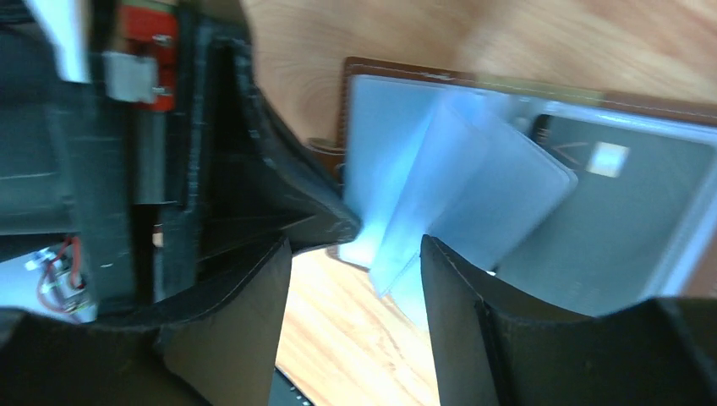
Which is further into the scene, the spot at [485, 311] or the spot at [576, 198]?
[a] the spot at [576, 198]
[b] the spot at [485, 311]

[a]

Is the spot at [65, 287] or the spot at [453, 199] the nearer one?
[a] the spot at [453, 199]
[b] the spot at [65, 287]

[a]

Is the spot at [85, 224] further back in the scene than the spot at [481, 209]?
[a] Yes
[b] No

[b]

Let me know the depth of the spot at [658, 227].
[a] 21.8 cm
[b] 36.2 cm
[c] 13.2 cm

[c]

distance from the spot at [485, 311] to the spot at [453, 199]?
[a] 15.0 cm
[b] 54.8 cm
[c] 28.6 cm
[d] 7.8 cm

[d]

